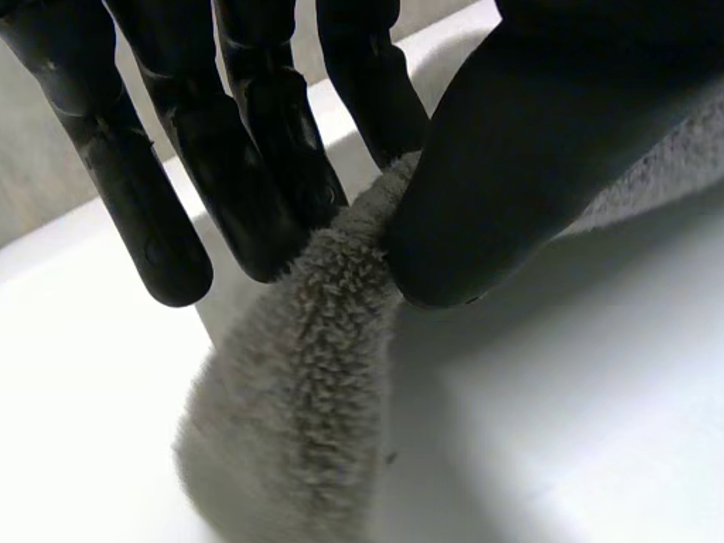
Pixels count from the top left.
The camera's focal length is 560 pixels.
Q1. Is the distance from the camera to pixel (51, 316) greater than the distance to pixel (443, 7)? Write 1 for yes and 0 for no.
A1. 0

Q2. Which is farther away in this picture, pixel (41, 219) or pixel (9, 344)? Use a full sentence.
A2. From the camera's viewpoint, the farther of pixel (41, 219) and pixel (9, 344) is pixel (41, 219).

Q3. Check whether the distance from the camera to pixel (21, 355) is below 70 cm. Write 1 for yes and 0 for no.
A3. 1

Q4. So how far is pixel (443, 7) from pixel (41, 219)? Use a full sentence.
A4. Measured point to point, pixel (443, 7) and pixel (41, 219) are 56.9 cm apart.

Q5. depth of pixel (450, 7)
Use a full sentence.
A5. The camera is separated from pixel (450, 7) by 72.6 cm.

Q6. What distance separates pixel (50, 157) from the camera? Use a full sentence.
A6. The estimated depth of pixel (50, 157) from the camera is 63.8 cm.

